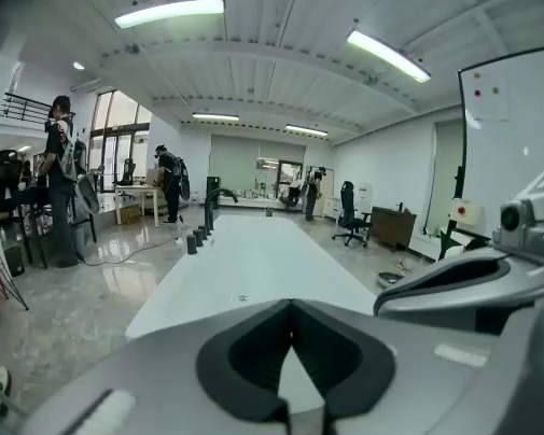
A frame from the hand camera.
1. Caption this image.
A gripper's view down a long white table in a workspace with people in the background.
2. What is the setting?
It is a large indoor workspace with a shiny grey floor, white walls and ceiling lights.
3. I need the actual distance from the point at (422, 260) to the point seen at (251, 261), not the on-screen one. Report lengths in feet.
That's roughly 9.8 ft.
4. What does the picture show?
A wide-angle view over a long white table in a bright room, with a grey and black gripper in the foreground and several people standing in the background.
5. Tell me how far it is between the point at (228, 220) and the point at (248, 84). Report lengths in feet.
My estimate is 9.3 ft.
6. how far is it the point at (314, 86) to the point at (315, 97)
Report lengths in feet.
It comes to 1.3 ft.
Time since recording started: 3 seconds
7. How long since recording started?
It has been 3 seconds since recording started.
